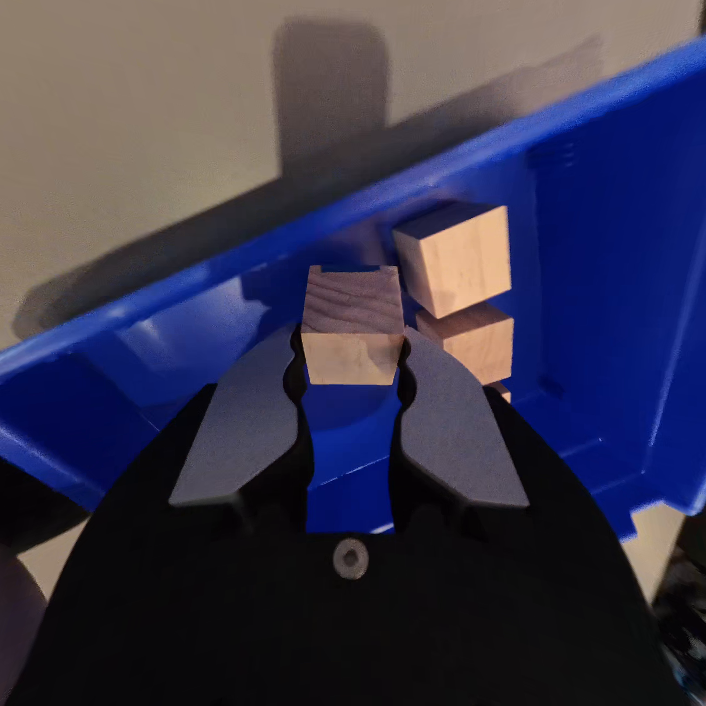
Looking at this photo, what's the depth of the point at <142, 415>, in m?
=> Depth: 0.182 metres.
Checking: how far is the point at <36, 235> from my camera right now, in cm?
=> It's 13.2 centimetres away.
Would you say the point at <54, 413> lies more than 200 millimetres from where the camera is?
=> no
